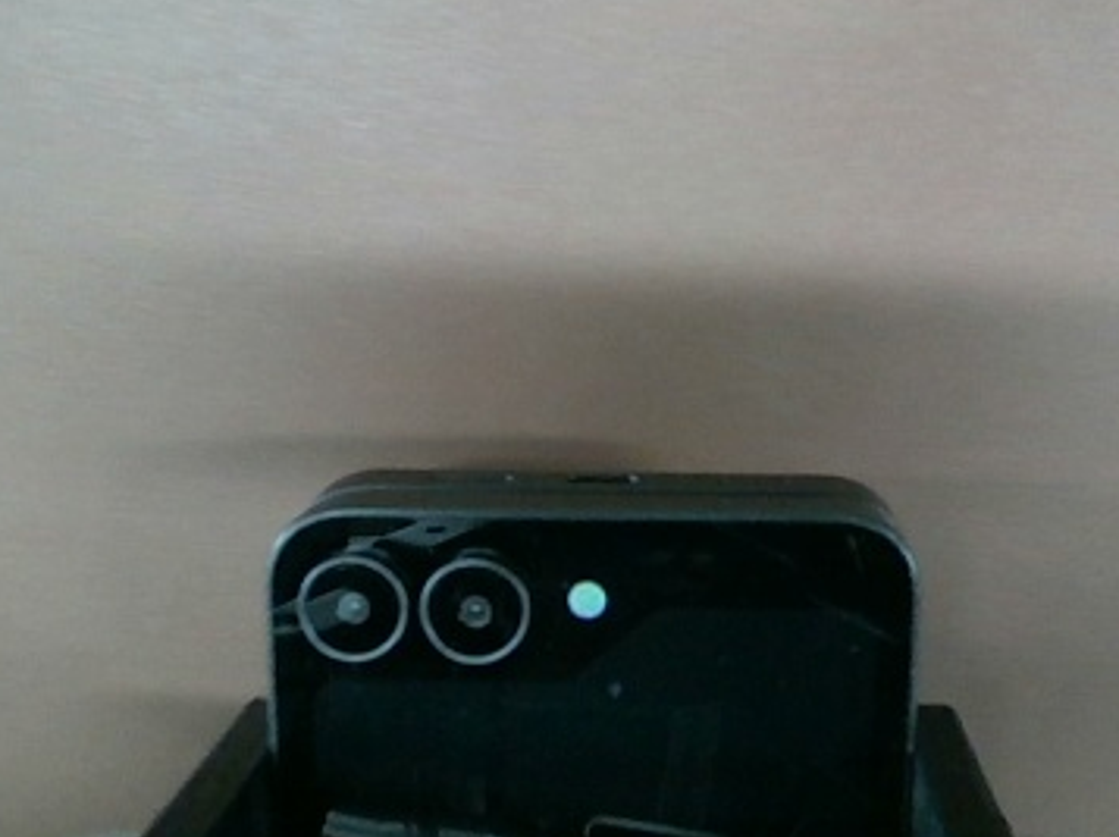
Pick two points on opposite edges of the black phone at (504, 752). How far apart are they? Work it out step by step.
Physical span ≈ 6.9 cm
Edge pixels: (274, 752), (910, 752)
Span in the image = 910 − 274 = 636 px
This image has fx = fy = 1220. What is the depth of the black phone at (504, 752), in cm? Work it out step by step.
Distance from the camera = focal length × physical span / span in the image = 1220 × 6.9 / 636 = 13.2 cm
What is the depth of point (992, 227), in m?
0.176
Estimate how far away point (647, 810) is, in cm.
13.1
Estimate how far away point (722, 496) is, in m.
0.135
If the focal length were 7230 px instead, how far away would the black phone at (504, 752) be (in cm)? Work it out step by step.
Distance from the camera = focal length × physical span / span in the image = 7230 × 6.9 / 636 = 78.4 cm
